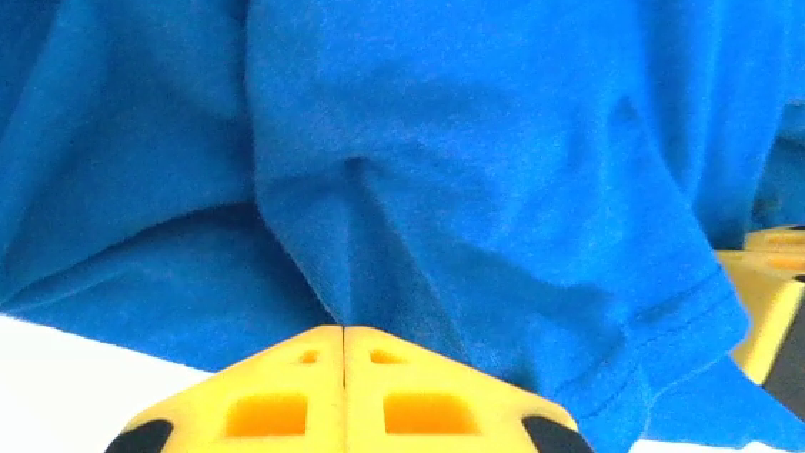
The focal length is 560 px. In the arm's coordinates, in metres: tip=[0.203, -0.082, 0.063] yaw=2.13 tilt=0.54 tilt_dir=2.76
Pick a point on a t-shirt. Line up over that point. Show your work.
T-shirt: at (463, 87)
Spot straight below the gripper: (270, 280)
Offset right in the picture ≈ 0.041 m
Offset up in the picture ≈ 0.044 m
Picture right, in the arm's axes = (cos(yaw), sin(yaw)) = (cos(2.13), sin(2.13)) = (-0.531, 0.848)
Picture up, in the arm's axes = (-sin(yaw), cos(yaw)) = (-0.848, -0.531)
Move = offset right × picture right + offset up × picture up = 0.041 × (-0.531, 0.848) + 0.044 × (-0.848, -0.531) = (-0.059, 0.011) m
Target = tip + move = (0.203, -0.082) + (-0.059, 0.011) = (0.144, -0.071) m
Distance to move = √((-0.059)² + 0.011²) = 0.060 m
Already lined up (within 0.02 m)? 0.060 ≥ 0.02, so no
